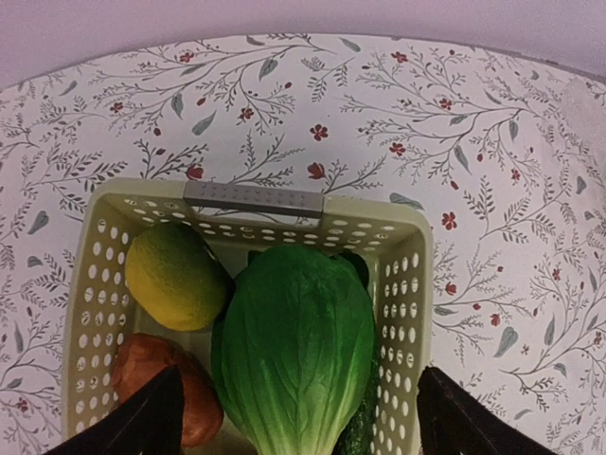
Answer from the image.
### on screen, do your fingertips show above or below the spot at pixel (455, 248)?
Below.

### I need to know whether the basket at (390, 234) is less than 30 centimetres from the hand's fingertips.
Yes.

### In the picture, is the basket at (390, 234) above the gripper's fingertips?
Yes.

